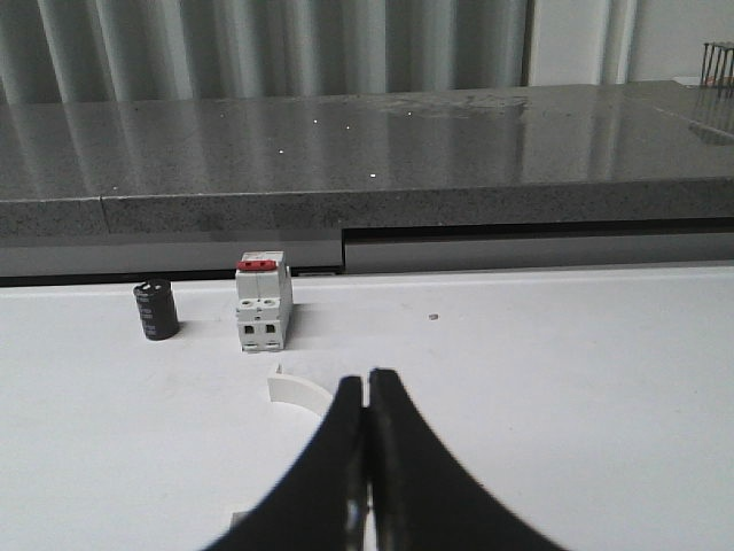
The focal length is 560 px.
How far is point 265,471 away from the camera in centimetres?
35.4

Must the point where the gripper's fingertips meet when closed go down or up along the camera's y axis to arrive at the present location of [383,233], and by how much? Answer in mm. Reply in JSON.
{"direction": "up", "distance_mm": 62}

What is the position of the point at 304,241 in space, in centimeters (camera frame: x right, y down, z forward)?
(-6.1, -2.1, 58.3)

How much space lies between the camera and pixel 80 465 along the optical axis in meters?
0.365

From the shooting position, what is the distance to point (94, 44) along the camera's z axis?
4.079 feet

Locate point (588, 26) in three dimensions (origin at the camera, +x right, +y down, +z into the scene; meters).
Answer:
(0.448, -0.466, 1.132)

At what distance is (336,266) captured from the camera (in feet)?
1.967

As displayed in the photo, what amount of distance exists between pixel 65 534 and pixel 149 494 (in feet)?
0.153

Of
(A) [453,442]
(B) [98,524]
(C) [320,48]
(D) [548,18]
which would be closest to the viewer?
(B) [98,524]

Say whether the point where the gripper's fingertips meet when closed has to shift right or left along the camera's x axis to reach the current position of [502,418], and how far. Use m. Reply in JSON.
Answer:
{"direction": "right", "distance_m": 0.093}

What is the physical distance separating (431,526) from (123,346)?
48.0cm

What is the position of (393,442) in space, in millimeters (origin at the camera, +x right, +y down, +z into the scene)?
(5, 27, 86)

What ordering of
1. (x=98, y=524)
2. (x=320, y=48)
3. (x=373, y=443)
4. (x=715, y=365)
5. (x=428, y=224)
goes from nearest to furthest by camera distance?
(x=373, y=443), (x=98, y=524), (x=715, y=365), (x=428, y=224), (x=320, y=48)

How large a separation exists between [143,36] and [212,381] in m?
1.040

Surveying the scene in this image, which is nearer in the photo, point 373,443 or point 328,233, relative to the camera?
point 373,443

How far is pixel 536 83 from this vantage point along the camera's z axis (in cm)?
118.3

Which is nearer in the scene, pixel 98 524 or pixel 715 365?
pixel 98 524

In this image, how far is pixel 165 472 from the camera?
0.356m

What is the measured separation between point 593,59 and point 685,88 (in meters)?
0.205

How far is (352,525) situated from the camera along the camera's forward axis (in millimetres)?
68

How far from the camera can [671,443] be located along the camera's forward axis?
0.361m

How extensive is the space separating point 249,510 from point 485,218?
1.133ft

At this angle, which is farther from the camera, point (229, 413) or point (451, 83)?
point (451, 83)

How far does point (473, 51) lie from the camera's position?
1.226 metres

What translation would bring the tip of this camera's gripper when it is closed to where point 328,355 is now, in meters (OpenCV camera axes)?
(-0.032, 0.045, 0.348)

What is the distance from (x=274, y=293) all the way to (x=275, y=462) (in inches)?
5.78

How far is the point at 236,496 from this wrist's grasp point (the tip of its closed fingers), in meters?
0.257
